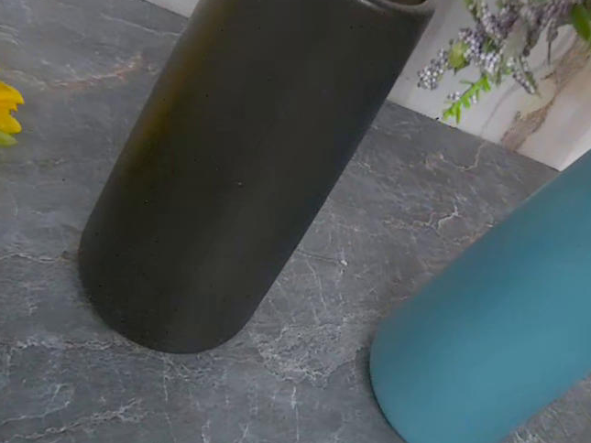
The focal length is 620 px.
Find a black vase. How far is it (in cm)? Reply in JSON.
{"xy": [292, 51], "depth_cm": 20.8}
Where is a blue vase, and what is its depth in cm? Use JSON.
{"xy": [561, 284], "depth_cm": 28.2}
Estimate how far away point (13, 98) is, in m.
0.310
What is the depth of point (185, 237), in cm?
26.2
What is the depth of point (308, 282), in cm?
39.8
